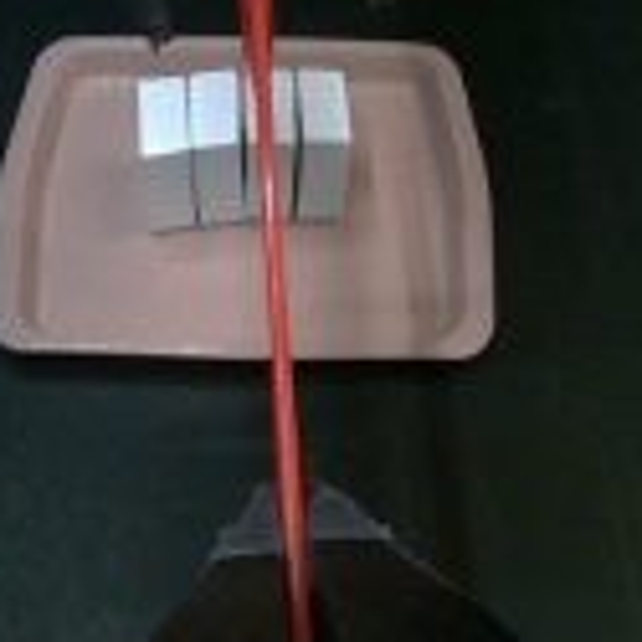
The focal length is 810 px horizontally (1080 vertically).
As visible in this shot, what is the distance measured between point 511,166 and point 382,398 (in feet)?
0.413

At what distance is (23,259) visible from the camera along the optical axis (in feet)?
1.176

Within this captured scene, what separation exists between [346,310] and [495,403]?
72 millimetres

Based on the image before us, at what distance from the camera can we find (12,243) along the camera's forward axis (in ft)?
1.180

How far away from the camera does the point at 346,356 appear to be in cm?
34.8

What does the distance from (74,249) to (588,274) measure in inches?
9.46

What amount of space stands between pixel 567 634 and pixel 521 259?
0.138 metres

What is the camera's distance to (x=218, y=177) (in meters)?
0.368

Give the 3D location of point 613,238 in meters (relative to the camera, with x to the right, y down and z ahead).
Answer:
(0.140, -0.029, 0.396)

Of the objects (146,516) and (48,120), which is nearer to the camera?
(146,516)

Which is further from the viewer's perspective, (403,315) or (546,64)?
(546,64)

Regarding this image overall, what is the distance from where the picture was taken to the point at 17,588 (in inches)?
11.74

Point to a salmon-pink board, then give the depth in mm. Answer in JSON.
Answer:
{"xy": [79, 269], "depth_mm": 368}

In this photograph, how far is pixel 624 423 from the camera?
1.148ft

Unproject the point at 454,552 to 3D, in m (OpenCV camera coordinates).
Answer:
(0.053, 0.069, 0.318)

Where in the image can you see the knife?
(269, 202)

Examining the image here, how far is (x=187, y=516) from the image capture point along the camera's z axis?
1.037 ft

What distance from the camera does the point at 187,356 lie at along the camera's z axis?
1.122 feet
